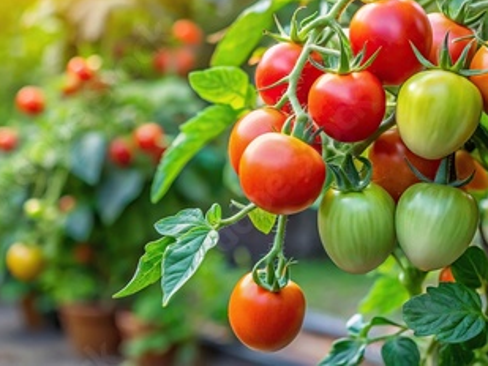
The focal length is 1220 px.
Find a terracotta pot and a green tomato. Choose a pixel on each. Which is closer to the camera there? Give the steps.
Terracotta pot: at (90, 328), depth ≈ 264.4 cm
Green tomato: at (357, 227), depth ≈ 77.1 cm
Comparison: 77.1 < 264.4
Answer: green tomato
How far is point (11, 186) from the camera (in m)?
2.689
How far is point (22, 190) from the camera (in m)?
2.696
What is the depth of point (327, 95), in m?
0.762
